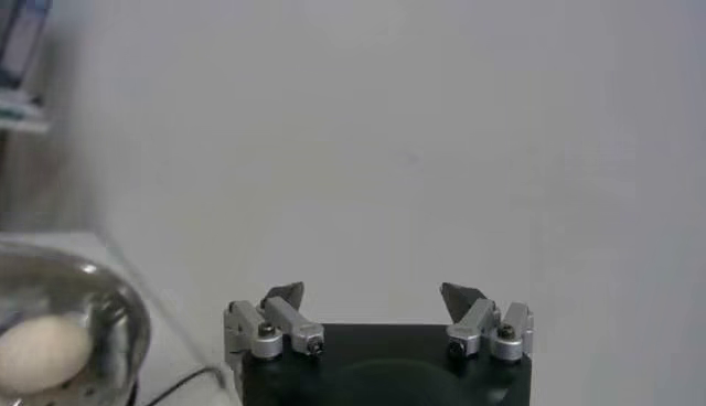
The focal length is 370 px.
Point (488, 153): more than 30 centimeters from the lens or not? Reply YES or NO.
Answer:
YES
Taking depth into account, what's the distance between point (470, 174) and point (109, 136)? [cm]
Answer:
86.9 centimeters
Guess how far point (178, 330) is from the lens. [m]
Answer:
0.612 meters
